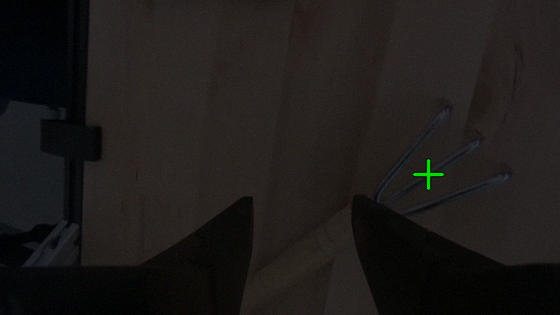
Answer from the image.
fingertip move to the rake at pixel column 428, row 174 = right by 63mm, up by 0mm and forward by 31mm
